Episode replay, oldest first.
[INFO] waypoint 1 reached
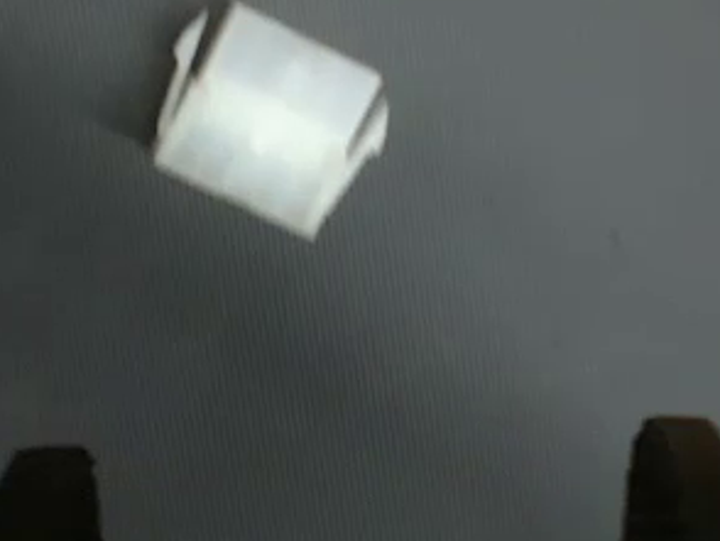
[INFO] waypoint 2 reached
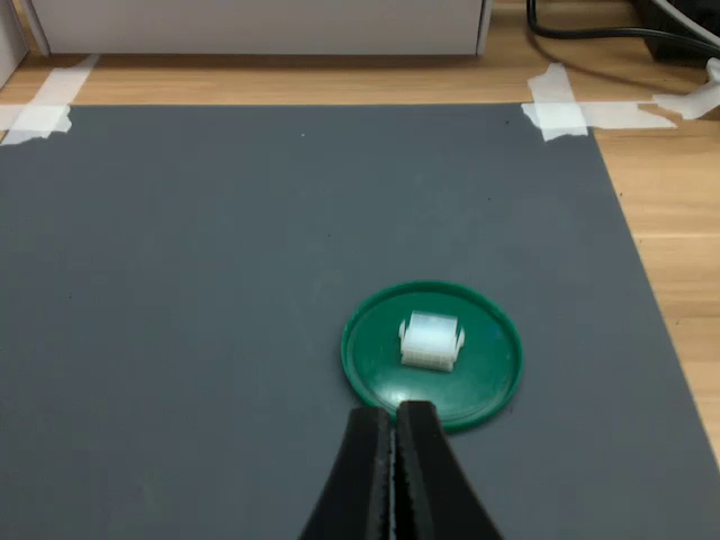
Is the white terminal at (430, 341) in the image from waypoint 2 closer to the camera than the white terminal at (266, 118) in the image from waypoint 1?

no

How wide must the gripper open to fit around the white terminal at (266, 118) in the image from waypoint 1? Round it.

3 cm

